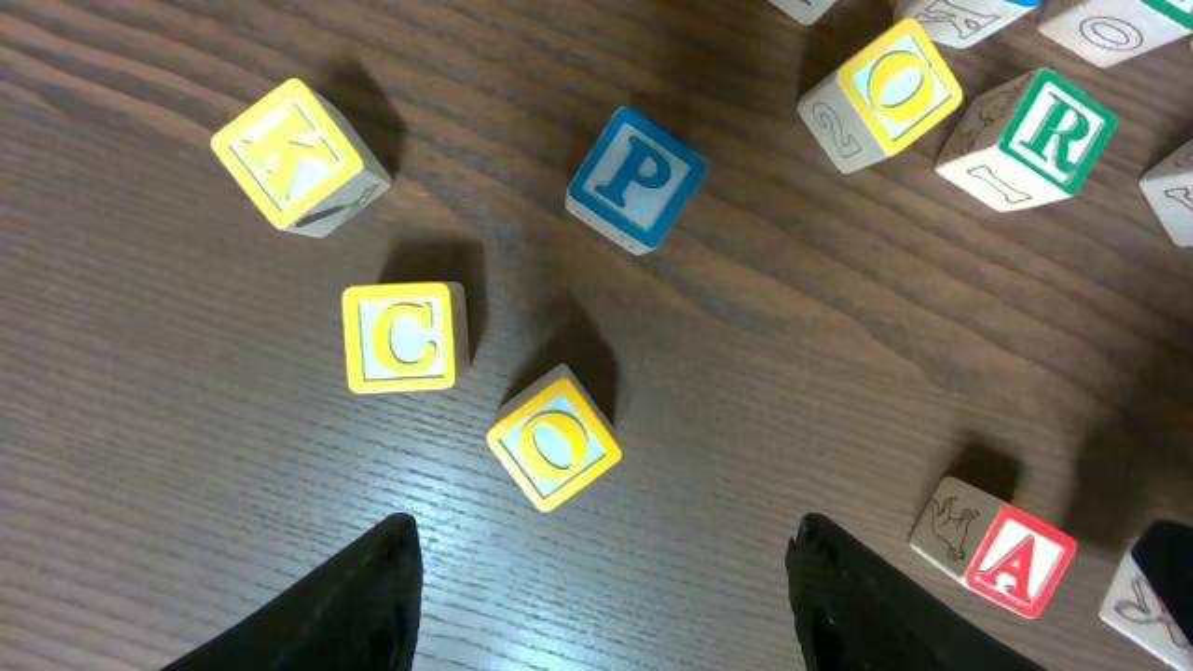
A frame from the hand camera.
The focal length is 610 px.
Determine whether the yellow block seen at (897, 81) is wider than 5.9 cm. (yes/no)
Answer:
No
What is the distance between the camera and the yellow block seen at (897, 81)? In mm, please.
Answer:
It's about 173 mm away.
